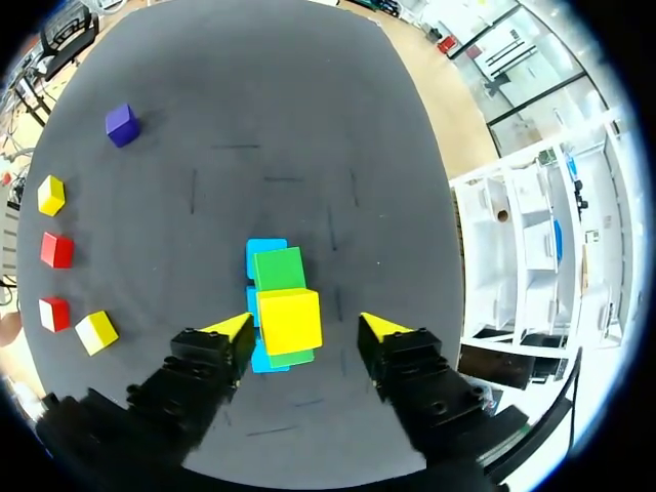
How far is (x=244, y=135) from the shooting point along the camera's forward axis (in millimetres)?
194

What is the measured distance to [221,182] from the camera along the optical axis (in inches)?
7.17

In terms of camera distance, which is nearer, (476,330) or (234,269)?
(234,269)

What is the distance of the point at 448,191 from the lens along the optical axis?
0.283 meters

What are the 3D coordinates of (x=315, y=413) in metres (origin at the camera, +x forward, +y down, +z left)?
(0.178, 0.189, -0.001)

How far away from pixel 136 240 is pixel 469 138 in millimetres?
2519

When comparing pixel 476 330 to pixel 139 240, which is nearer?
pixel 139 240

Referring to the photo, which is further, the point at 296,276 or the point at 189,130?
the point at 189,130

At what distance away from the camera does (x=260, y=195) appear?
0.193 meters

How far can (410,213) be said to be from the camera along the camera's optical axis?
248 mm

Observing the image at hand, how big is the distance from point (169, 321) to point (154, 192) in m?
0.119

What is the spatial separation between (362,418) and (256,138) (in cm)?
34.4

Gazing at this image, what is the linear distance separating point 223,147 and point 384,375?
0.715 ft

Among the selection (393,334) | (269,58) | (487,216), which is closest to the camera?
(393,334)

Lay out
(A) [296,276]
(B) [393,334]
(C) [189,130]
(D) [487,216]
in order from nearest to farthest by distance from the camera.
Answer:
(B) [393,334], (A) [296,276], (C) [189,130], (D) [487,216]

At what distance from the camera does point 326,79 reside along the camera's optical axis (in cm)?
24.0

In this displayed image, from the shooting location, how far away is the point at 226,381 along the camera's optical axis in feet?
0.208

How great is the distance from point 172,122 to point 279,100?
12.3cm

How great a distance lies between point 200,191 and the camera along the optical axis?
6.88 inches

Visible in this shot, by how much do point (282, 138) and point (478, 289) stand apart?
151.0cm

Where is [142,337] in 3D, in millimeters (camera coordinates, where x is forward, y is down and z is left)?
(137, 91, 158)

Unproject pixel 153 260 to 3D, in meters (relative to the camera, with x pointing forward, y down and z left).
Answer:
(0.153, 0.020, 0.142)

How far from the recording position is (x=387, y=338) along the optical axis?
0.253 ft
